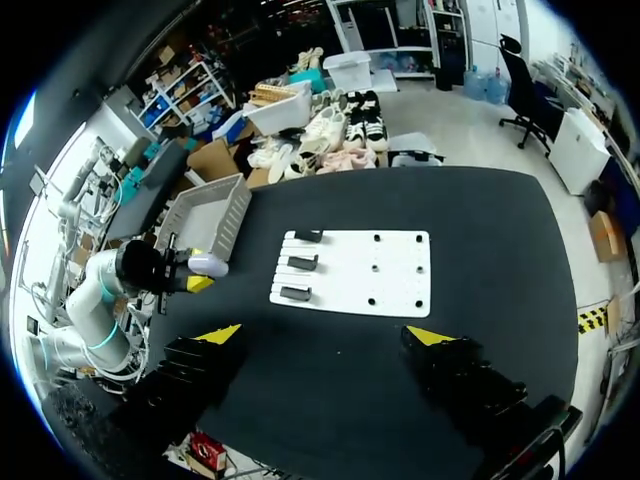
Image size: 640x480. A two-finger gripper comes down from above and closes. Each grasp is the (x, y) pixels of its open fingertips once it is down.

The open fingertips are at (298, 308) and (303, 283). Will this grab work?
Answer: Yes

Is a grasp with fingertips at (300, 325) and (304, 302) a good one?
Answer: No

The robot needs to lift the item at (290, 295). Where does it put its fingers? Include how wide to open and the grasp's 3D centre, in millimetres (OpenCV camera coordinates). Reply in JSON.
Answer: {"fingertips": [[298, 306], [301, 284]], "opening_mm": 42, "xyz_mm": [-45, 82, 382]}

